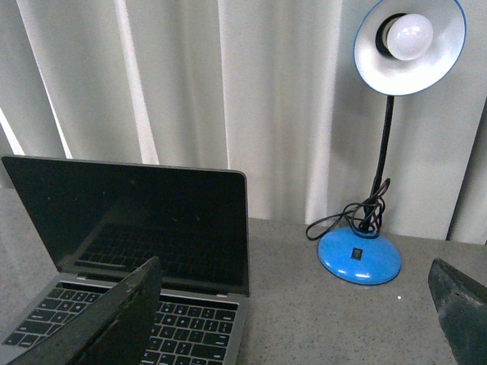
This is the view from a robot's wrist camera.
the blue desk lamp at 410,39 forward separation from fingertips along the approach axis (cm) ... 33
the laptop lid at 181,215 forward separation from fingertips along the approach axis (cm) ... 26
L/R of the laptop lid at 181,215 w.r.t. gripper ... left
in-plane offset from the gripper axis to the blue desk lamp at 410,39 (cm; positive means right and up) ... [+16, +4]
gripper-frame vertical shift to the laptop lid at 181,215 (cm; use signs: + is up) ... -15
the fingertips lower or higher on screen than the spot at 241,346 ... higher
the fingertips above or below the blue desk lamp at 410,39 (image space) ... below
